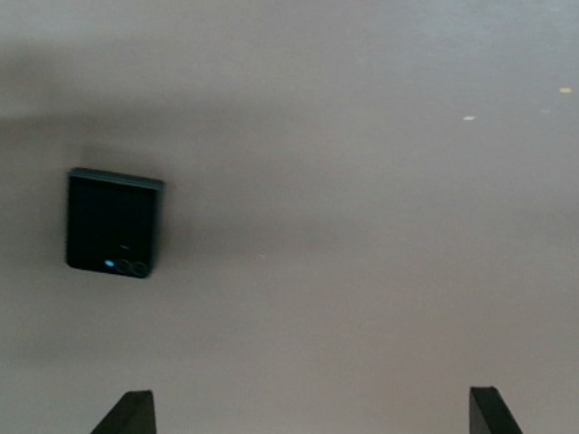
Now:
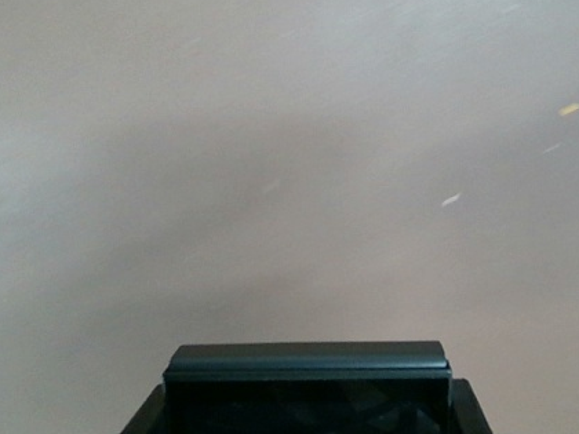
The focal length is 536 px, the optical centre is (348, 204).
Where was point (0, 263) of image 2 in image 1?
[164, 40]
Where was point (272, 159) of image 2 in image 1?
[368, 43]
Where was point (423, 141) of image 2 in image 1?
[467, 72]
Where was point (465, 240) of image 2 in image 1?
[467, 149]
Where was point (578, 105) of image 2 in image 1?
[572, 89]
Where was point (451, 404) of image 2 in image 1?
on the gripper
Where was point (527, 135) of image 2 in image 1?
[533, 96]
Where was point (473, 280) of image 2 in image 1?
[462, 179]
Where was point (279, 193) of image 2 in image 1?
[363, 68]
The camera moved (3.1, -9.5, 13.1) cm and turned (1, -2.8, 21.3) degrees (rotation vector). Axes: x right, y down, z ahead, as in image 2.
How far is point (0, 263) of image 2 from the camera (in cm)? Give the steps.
In image 1: (164, 40)
Lens distortion: small
Corrected for the turn = (164, 40) rotated by (-1, 2.8, -21.3) degrees = (149, 124)
Shift in x = 149 - 0 = 149 px
Pixels from centre = 149 - 348 = -199 px
Depth = (focal length * move right - pixels from centre * move ahead) / shift = (536 * 3.1 - (-199) * 13.1) / 149 = (1661.6 - (-2606.9)) / 149 = 4268.5 / 149 = 28.6 cm
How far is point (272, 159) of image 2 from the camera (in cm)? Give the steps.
In image 1: (368, 43)
Lens distortion: small
Corrected for the turn = (368, 43) rotated by (-1, 2.8, -21.3) degrees = (336, 52)
Shift in y = 52 - 159 = -107 px
Pixels from centre = 52 - 204 = -152 px
Depth = (focal length * move down - pixels from centre * move ahead) / shift = (536 * (-9.5) - (-152) * 13.1) / (-107) = (-5092 - (-1991.2)) / (-107) = -3100.8 / (-107) = 29.0 cm
